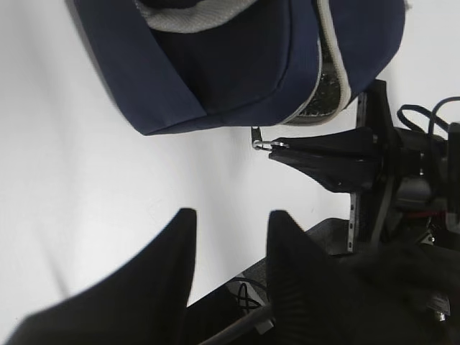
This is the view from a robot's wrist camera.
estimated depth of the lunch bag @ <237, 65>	0.19m
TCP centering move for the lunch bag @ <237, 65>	0.00m right / 0.05m up
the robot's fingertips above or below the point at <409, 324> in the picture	above
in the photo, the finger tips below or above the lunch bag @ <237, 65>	below
